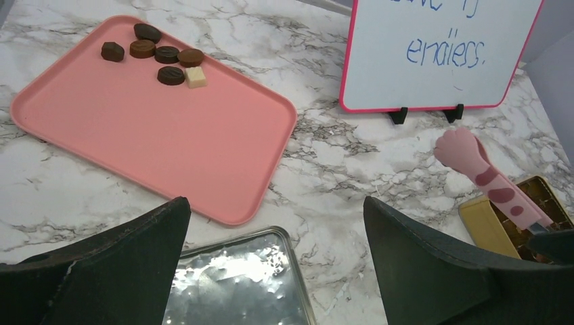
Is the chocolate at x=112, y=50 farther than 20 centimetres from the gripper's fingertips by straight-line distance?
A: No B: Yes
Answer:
B
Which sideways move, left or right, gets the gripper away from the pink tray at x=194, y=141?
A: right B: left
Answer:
A
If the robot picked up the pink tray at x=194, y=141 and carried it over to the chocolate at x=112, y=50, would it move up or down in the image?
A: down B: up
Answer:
B
